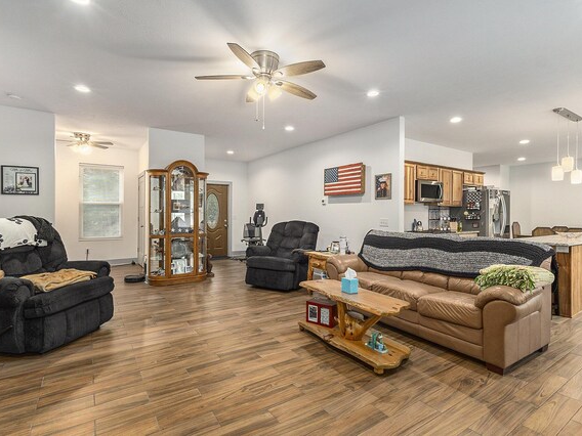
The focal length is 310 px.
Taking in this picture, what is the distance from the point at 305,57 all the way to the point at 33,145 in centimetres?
425

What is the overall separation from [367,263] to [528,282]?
2.01m

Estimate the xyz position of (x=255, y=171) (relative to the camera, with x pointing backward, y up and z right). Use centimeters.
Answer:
(-848, 128, -98)

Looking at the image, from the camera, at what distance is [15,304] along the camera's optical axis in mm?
2592

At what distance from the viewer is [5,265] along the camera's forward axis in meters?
3.17

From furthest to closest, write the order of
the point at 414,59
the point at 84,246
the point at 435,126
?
the point at 84,246, the point at 435,126, the point at 414,59

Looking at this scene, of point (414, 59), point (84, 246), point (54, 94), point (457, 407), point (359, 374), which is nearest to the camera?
point (457, 407)

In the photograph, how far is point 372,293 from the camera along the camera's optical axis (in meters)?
2.97

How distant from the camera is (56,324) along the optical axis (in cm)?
276

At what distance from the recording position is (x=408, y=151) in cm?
599

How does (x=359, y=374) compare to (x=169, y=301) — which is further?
(x=169, y=301)

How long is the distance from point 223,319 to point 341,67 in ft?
10.2

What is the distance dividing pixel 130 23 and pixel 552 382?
4274 millimetres

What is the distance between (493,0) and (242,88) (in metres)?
2.51

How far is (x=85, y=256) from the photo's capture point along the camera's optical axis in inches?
263

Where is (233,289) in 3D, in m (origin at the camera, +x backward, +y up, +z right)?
(-5.12, -1.19, -0.96)

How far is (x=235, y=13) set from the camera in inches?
90.8

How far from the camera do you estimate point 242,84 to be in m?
3.57

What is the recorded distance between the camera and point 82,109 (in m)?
4.43

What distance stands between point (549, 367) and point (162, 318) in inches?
151

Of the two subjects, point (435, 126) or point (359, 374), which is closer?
point (359, 374)

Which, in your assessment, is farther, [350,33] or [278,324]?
[278,324]

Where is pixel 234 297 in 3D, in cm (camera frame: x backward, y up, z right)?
(-463, -120, -86)
